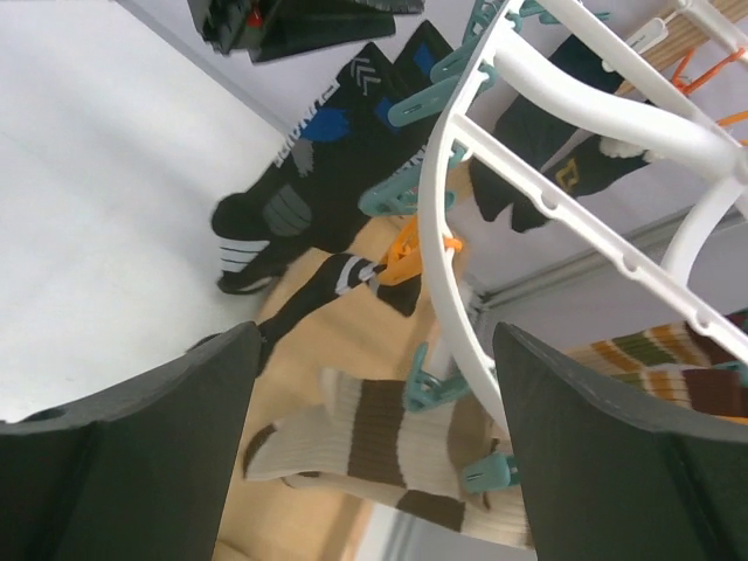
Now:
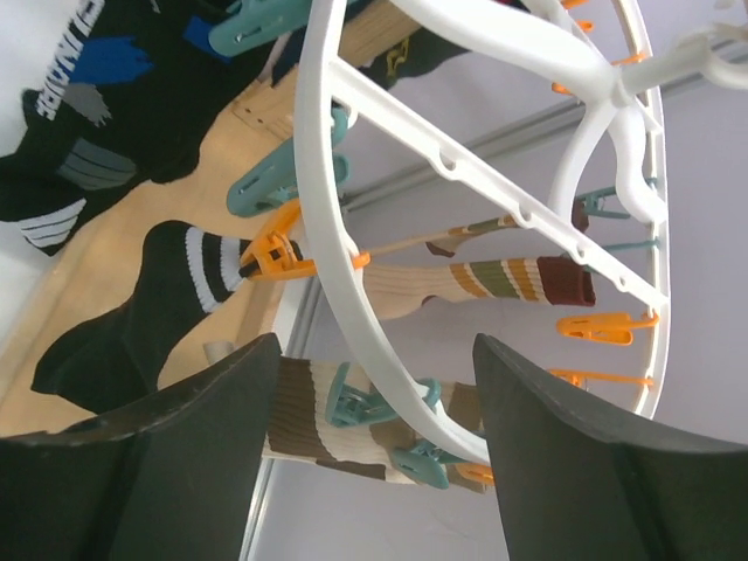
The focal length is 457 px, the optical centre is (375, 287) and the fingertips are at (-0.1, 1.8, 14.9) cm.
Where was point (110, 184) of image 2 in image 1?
[290, 230]
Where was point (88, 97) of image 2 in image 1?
[304, 151]
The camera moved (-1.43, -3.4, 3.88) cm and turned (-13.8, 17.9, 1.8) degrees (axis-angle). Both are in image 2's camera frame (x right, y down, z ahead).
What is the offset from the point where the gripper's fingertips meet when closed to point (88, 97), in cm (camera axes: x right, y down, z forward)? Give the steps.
In image 1: (304, 151)
Lens distortion: too large to triangulate
Depth ~ 23.8 cm
Right of the camera ~ -15.1 cm
Down from the camera ~ -10.0 cm
Offset = (right, down, depth) - fingertips = (-15.1, -10.0, 23.8) - (-0.1, 1.8, 14.9) = (-15.0, -11.8, 8.9) cm
Between the fingers? no
